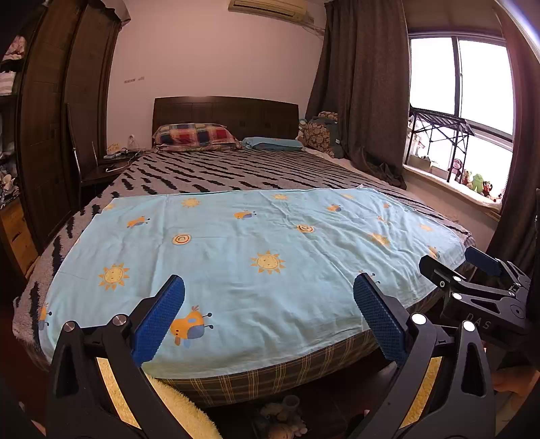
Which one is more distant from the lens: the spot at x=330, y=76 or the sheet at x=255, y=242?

The spot at x=330, y=76.

